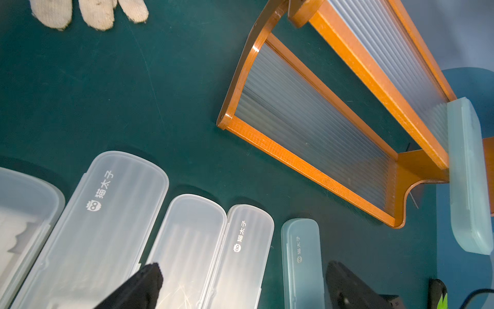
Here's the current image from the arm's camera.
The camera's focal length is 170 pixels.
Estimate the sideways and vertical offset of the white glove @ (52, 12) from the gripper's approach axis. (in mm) left by 190 mm, then up by 139 mm
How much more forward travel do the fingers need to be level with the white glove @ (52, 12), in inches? ~6.2 in
